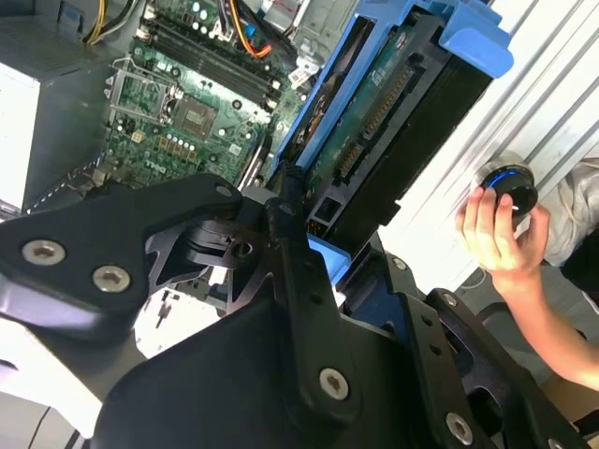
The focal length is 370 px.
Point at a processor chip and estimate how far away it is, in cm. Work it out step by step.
Location: (197, 116)
Edge pixels: (178, 110), (211, 125)
Size in pixels = sqrt((211 - 178)^2 + (125 - 110)^2) = 36 px
Real size: about 4.1 cm
Distance from the camera = focal length * real size / size in pixels = 370 * 4.1 / 36 = 42.1 cm
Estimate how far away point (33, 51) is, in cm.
31.5
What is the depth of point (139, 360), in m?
0.07
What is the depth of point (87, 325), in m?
0.06
